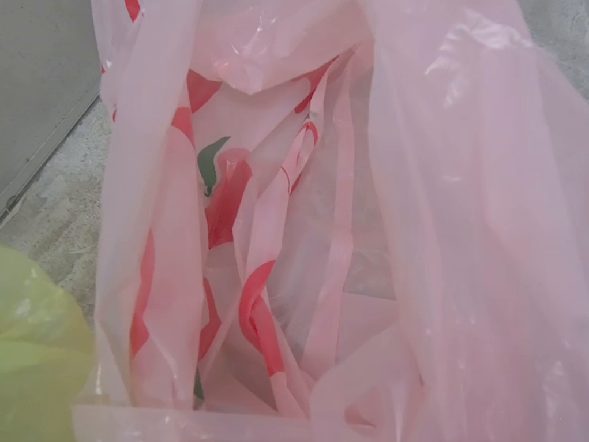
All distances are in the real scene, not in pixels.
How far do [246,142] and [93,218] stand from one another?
9.3cm

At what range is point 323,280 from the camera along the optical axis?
177 millimetres

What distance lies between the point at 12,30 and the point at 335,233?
0.940 ft

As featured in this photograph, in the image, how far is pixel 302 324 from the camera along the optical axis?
0.164 meters

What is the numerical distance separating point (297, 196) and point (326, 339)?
0.078 meters

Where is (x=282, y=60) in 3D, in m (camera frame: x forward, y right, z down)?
(0.216, -0.005, -0.077)

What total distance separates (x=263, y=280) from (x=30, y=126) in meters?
0.255

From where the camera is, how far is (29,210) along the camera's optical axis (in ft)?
0.753

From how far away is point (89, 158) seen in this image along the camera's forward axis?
0.825 feet

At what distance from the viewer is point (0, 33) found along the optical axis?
0.993 feet

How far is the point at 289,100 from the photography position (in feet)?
0.807

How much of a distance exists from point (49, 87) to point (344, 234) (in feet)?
0.931

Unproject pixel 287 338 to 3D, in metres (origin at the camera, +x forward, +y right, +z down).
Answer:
(0.161, -0.003, 0.048)

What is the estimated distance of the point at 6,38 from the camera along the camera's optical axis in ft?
1.007

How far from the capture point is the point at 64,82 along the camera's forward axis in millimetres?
348

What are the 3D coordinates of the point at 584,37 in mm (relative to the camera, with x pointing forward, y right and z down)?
(263, 193, -112)

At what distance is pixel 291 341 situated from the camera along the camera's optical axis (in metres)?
0.160

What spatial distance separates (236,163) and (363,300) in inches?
4.08
